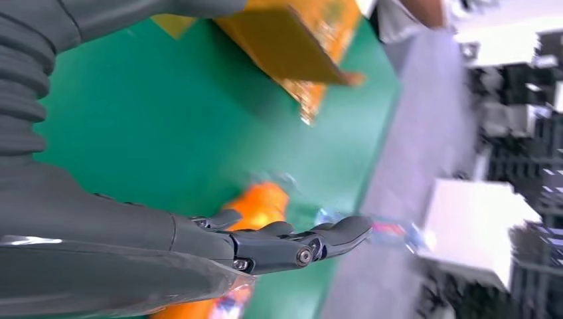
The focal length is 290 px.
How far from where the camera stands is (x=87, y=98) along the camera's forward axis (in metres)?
0.26

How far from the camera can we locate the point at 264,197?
384 mm

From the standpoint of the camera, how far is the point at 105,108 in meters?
0.27

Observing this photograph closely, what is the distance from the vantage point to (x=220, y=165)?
37.4 cm

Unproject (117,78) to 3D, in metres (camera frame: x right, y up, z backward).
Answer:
(-0.160, 0.082, -0.277)

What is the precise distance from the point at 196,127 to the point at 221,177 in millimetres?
73

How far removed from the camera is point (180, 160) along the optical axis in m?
0.33

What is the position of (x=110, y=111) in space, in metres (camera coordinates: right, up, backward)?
(-0.165, 0.050, -0.276)

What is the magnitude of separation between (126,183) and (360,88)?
1.660ft

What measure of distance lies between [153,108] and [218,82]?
91 mm

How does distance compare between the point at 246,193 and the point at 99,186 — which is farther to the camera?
the point at 246,193

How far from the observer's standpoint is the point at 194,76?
33.7 cm

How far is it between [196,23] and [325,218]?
1.294ft

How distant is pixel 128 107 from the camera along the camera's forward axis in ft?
0.94

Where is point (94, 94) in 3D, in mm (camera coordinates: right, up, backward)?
(-174, 64, -265)

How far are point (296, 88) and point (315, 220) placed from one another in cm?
23.9

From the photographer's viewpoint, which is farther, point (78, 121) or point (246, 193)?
point (246, 193)

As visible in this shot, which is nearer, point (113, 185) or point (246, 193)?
point (113, 185)

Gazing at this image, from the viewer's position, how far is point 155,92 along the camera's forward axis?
1.000 feet

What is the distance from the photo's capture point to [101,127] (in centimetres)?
27.1

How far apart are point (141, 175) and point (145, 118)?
0.06 m
